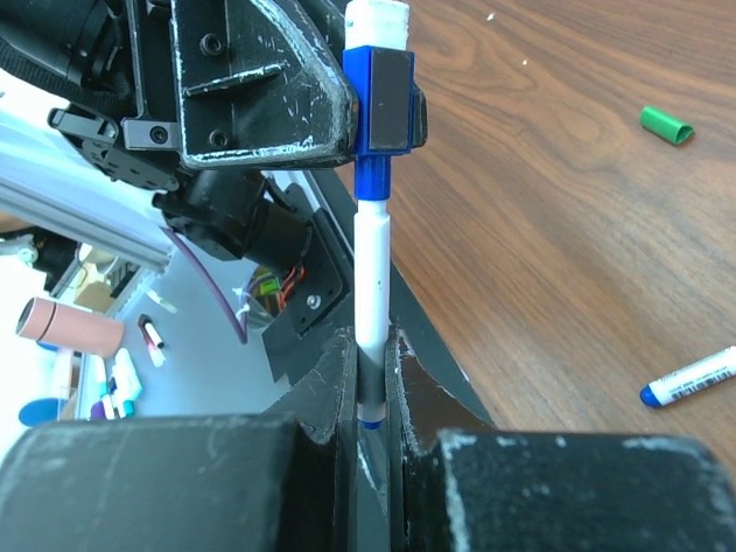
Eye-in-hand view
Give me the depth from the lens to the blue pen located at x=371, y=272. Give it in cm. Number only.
11.9
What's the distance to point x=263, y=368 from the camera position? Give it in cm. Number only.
46.1
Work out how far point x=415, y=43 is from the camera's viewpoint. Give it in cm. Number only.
50.7
